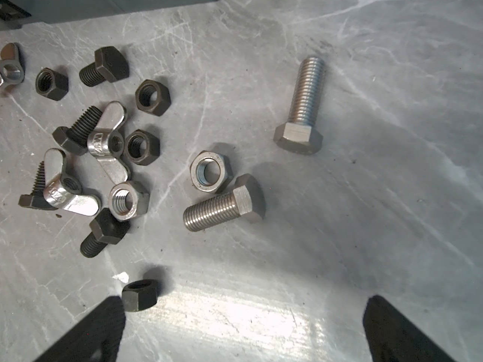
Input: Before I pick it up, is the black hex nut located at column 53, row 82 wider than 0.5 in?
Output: Yes.
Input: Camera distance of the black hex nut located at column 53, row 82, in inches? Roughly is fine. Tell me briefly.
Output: It's roughly 8 in from the lens.
